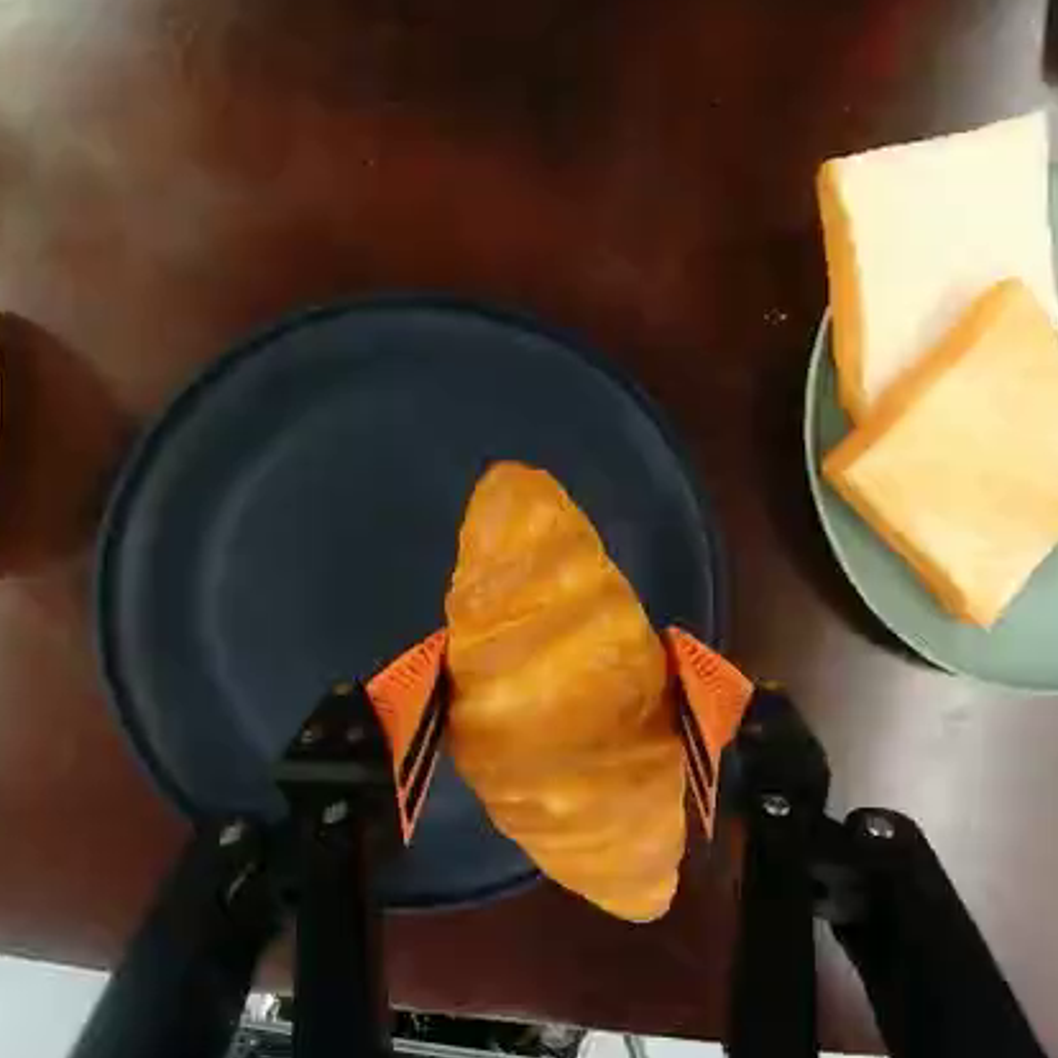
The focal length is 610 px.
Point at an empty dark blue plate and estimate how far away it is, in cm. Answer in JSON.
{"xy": [269, 560], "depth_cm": 25.6}
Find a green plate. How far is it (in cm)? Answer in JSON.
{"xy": [1049, 665], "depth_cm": 29.7}
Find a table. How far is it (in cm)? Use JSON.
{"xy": [563, 149], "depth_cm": 27.4}
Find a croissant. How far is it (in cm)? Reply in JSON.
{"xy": [563, 693], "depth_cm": 15.3}
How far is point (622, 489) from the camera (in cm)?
27.1
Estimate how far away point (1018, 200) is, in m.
0.262
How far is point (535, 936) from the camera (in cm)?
27.9
